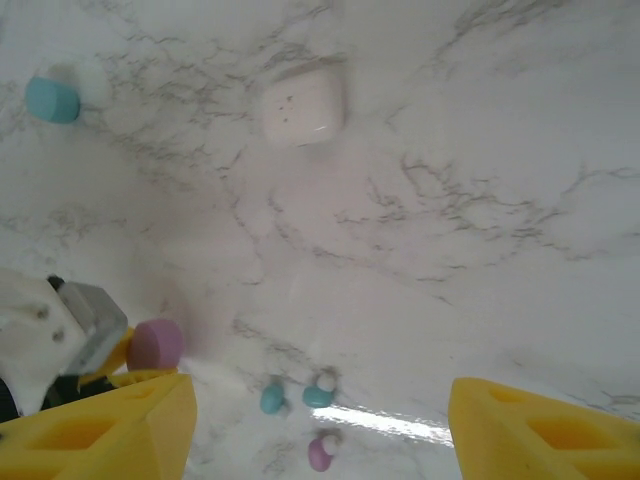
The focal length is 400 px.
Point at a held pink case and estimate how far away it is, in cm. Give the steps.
Pixel: (156, 342)
Edge pixels: (129, 345), (183, 345)
Size in pixels = 183 - 129 = 54 px
Actual size ≈ 4.2 cm
Distance = focal length × actual size / size in pixels = 400 × 4.2 / 54 = 31.1 cm
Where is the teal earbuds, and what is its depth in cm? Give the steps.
Pixel: (272, 399)
Edge pixels: (269, 414), (277, 384)
Size in pixels = √((277 - 269)² + (414 - 384)²) = 31 px
Actual size ≈ 2.2 cm
Distance = focal length × actual size / size in pixels = 400 × 2.2 / 31 = 28.4 cm
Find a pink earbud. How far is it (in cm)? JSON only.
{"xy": [320, 452], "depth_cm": 27.4}
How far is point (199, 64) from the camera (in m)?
0.315
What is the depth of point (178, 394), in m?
0.084
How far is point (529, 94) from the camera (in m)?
0.204
